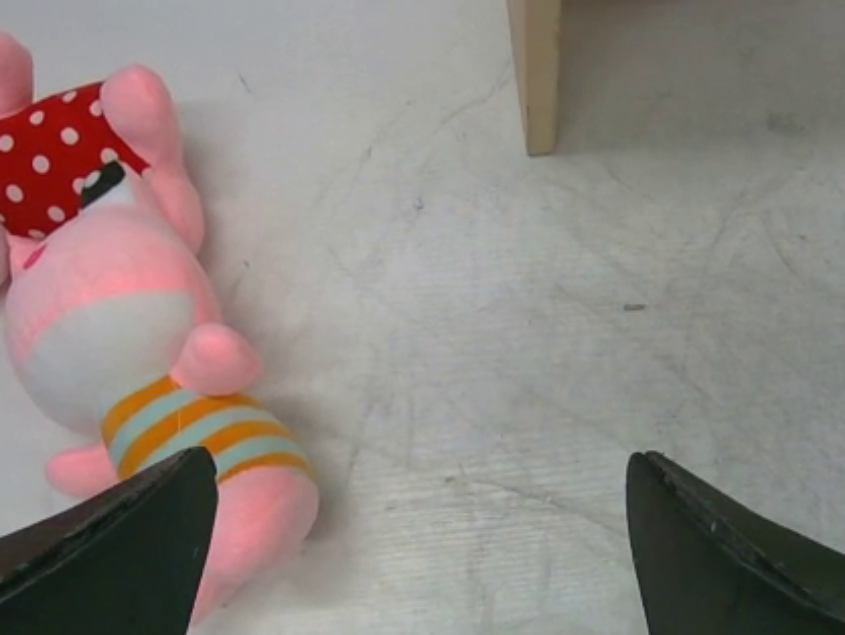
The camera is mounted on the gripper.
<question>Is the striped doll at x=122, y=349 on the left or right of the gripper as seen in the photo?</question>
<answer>left</answer>
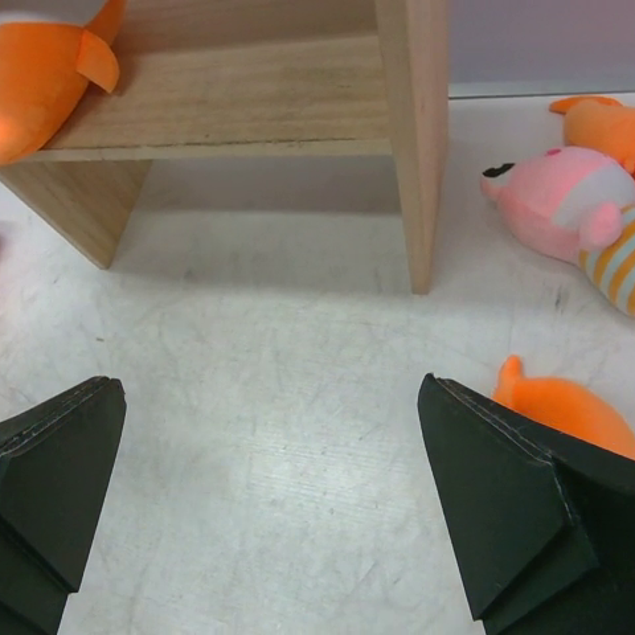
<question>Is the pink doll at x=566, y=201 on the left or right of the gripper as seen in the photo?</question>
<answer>right</answer>
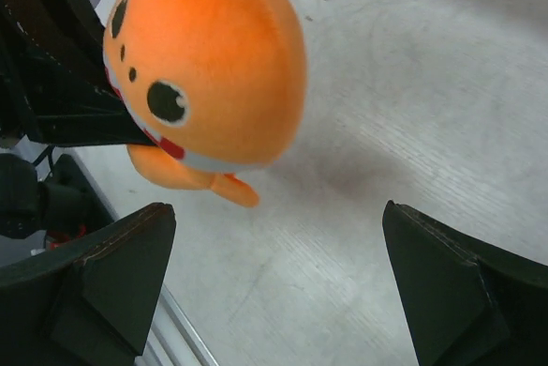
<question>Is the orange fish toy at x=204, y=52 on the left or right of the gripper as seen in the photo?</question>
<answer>left</answer>
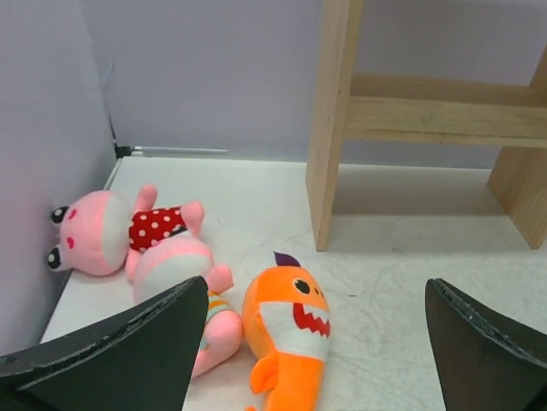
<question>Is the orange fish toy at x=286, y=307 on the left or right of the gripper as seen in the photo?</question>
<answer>left</answer>
